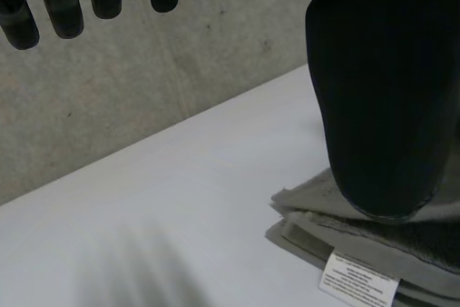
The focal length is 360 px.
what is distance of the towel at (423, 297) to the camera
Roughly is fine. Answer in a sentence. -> The camera depth at the towel at (423, 297) is 21 centimetres.
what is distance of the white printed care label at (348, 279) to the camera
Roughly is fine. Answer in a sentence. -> The camera depth at the white printed care label at (348, 279) is 24 centimetres.
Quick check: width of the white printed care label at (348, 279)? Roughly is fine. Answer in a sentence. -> From the image, the width of the white printed care label at (348, 279) is estimated at 3 centimetres.
